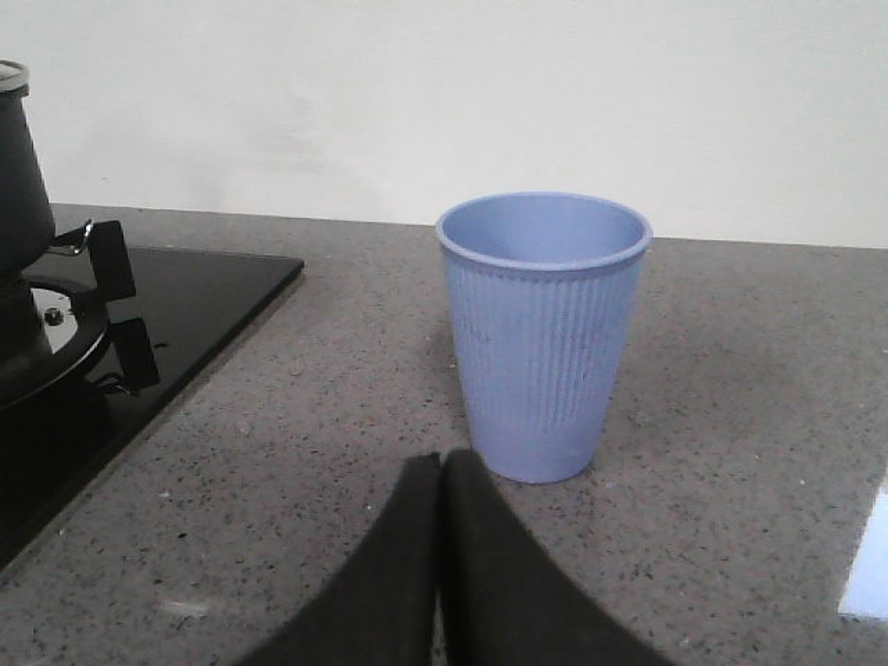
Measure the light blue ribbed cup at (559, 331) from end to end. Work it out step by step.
Actual size ≈ 12.1 cm
Edges: (538, 194), (582, 469)
Apparent size = √((582 − 538)² + (469 − 194)²) = 278 px
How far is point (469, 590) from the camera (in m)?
0.073
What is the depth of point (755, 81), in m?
0.463
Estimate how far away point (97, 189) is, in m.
0.622
